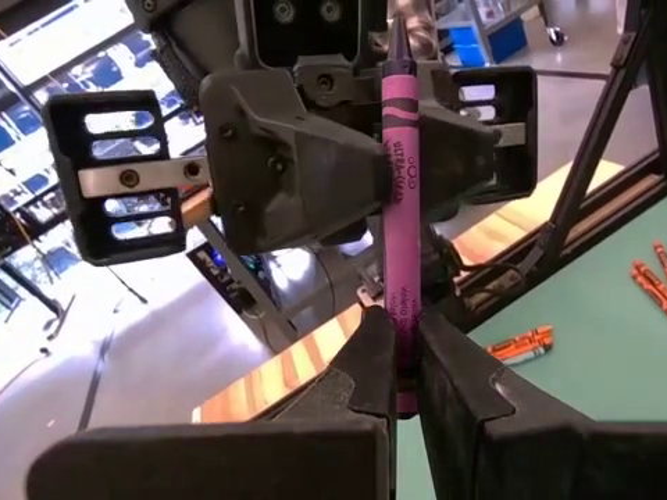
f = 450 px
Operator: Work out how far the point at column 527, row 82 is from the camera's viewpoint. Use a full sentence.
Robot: Along the camera's viewing axis, the point at column 527, row 82 is 20 cm out.
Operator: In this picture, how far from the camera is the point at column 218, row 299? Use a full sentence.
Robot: The depth at the point at column 218, row 299 is 299 cm.
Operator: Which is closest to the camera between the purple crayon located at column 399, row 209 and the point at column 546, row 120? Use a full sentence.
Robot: Between the purple crayon located at column 399, row 209 and the point at column 546, row 120, the one that comes first in depth is the purple crayon located at column 399, row 209.
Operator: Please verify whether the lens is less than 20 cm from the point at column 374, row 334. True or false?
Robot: true
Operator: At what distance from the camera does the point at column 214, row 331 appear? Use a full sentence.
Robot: The photo places the point at column 214, row 331 at a depth of 270 cm.
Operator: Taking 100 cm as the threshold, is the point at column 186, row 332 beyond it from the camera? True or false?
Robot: true
